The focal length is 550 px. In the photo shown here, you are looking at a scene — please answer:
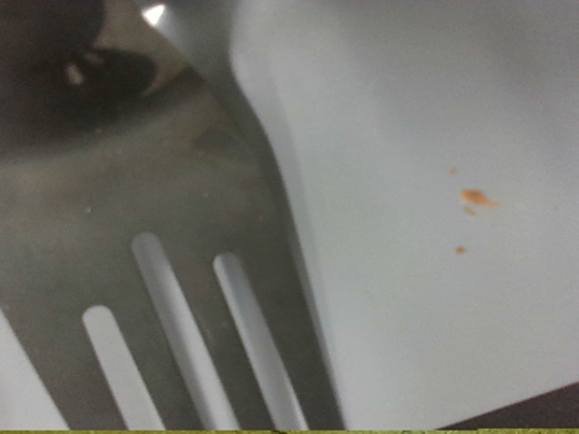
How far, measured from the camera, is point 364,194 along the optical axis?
90mm

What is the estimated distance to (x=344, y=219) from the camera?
92 millimetres

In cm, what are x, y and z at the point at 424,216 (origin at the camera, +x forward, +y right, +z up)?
(9.1, 2.1, 0.0)

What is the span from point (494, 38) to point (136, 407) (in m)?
0.085

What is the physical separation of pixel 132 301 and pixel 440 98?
58 mm

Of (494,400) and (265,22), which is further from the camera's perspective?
(494,400)

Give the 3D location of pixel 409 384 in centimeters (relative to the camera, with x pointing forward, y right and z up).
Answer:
(10.3, 2.1, -3.1)

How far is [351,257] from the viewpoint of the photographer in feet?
0.309

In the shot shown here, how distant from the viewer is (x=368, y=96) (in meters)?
0.085

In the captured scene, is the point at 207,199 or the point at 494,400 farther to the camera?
the point at 494,400

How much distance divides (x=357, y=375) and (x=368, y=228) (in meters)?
0.029

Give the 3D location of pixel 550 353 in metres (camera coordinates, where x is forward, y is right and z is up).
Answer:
(0.098, 0.044, -0.024)

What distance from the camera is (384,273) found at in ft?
0.312

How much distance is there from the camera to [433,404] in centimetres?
10.4

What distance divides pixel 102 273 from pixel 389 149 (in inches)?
1.95

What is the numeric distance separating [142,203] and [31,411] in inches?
2.30

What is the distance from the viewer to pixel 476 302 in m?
0.096

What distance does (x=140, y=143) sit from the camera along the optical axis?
79 mm

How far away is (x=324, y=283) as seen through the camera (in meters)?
0.096

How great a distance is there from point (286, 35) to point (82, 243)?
1.75 inches
